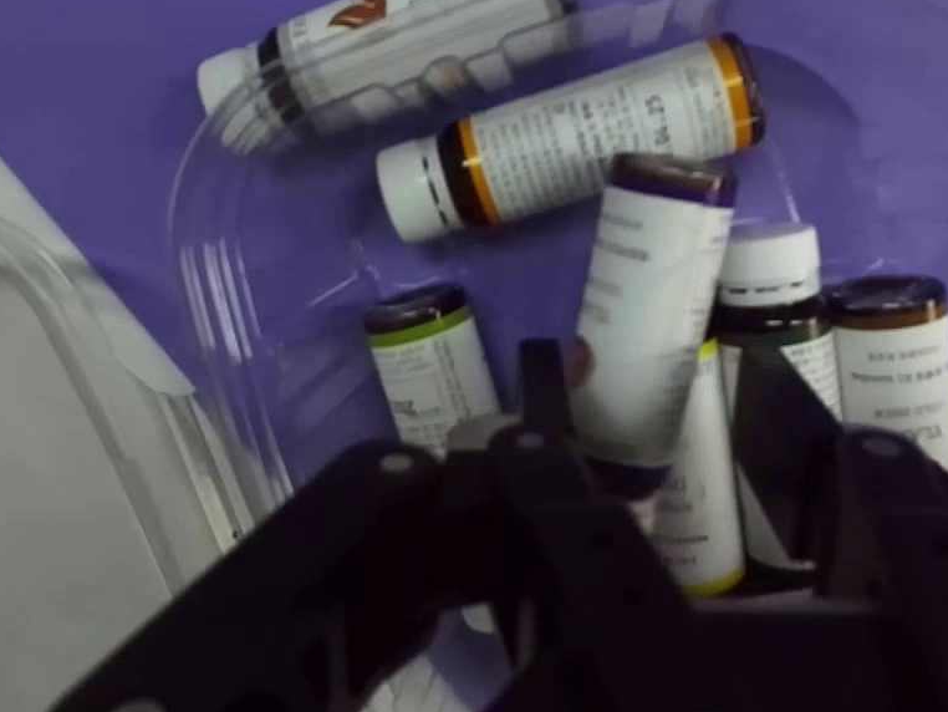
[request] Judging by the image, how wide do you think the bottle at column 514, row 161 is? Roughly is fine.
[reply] approximately 2 cm
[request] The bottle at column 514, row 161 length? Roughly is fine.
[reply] approximately 8 cm
